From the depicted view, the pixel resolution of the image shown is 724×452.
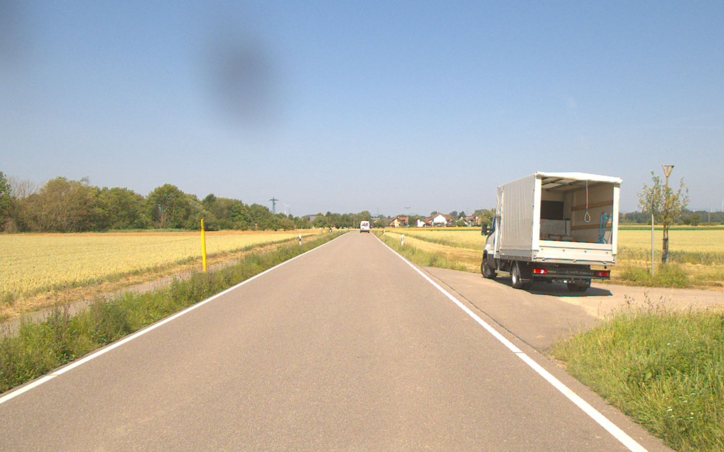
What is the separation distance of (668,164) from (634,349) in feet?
79.8

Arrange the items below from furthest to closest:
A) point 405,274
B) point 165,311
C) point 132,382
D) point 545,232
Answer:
point 405,274
point 545,232
point 165,311
point 132,382

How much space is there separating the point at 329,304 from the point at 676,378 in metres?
8.48

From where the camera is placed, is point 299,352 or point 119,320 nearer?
point 299,352

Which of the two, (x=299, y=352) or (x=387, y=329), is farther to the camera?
(x=387, y=329)

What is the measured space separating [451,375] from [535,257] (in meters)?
10.7

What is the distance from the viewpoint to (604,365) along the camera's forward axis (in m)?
7.71

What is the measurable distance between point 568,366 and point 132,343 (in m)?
5.86

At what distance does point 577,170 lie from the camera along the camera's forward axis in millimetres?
17728

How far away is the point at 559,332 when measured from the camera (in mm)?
10334

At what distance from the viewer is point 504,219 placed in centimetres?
2102

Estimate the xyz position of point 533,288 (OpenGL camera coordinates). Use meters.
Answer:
(4.60, -1.58, -19.33)

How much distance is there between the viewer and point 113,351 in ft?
31.3

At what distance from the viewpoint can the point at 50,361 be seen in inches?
335

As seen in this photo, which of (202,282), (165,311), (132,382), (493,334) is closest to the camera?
(132,382)

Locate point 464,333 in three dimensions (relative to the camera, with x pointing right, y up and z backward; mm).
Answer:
(1462, -1467, -10352)

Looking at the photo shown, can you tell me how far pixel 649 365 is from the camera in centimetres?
657

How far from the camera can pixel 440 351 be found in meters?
8.91

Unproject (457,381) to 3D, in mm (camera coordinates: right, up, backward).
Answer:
(954, -1476, -7218)

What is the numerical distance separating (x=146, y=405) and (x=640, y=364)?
4520 millimetres

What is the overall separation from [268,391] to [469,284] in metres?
13.1

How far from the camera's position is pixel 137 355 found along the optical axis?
9.03 meters

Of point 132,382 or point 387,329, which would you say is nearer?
point 132,382
